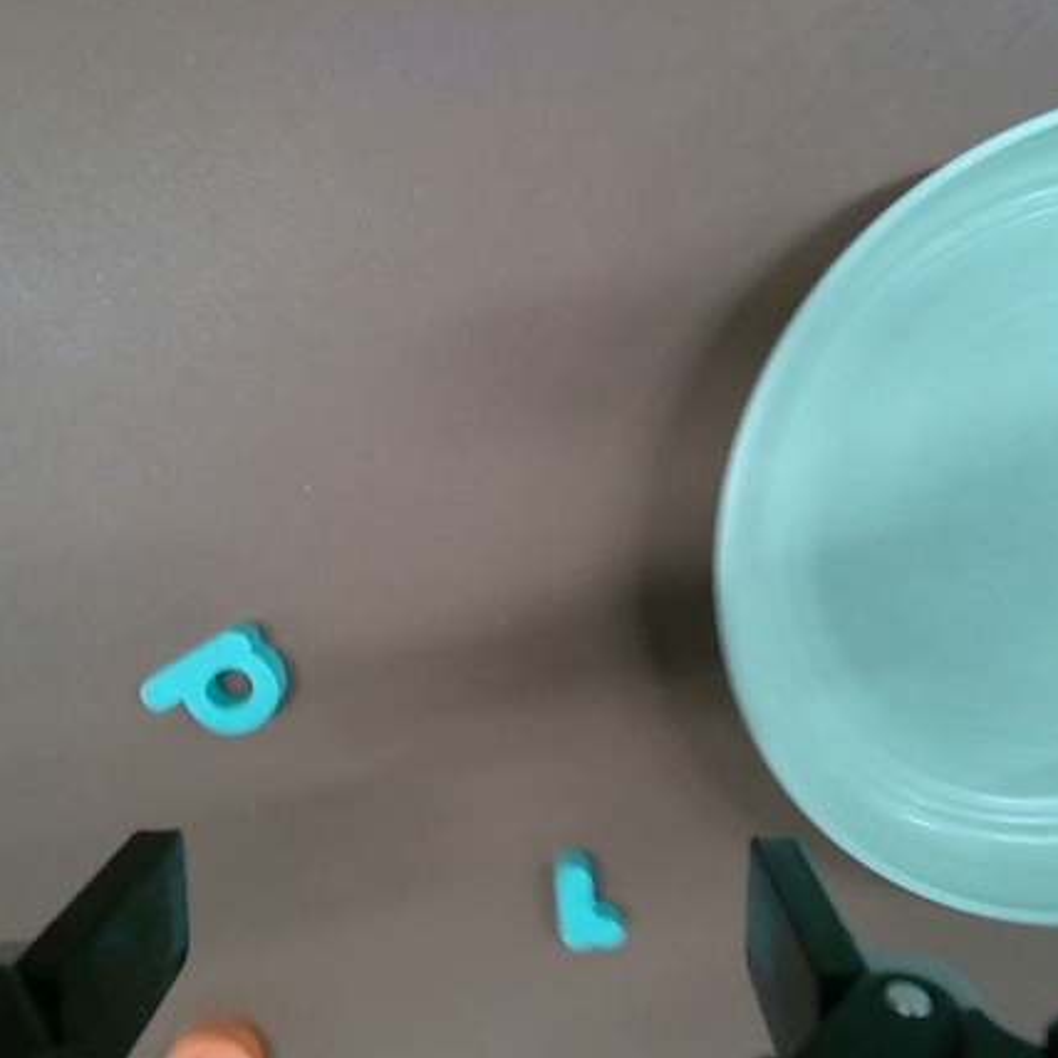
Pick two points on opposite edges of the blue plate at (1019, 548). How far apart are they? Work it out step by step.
Actual size ≈ 18.8 cm
Edges: (1020, 127), (1020, 920)
Size in the image = 920 - 127 = 793 px
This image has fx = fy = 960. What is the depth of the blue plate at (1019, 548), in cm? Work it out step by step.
Distance = focal length × actual size / size in the image = 960 × 18.8 / 793 = 22.8 cm
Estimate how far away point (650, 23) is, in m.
0.213
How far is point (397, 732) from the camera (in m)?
0.249
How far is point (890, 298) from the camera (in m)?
0.220
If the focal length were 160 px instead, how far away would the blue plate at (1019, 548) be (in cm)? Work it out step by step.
Distance = focal length × actual size / size in the image = 160 × 18.8 / 793 = 3.8 cm
